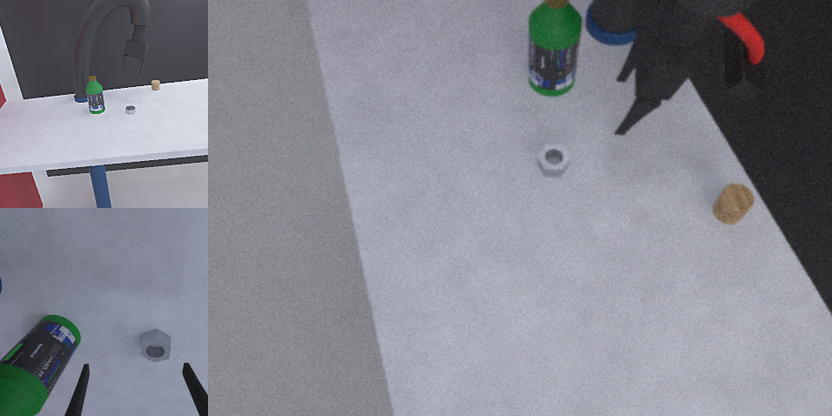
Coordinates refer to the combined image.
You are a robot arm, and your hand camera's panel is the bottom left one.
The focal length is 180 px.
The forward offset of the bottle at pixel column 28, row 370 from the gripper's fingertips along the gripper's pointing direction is 5 centimetres.
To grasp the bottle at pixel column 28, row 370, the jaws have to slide left.
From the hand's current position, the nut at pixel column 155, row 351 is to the right.
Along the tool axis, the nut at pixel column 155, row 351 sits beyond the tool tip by 11 centimetres.
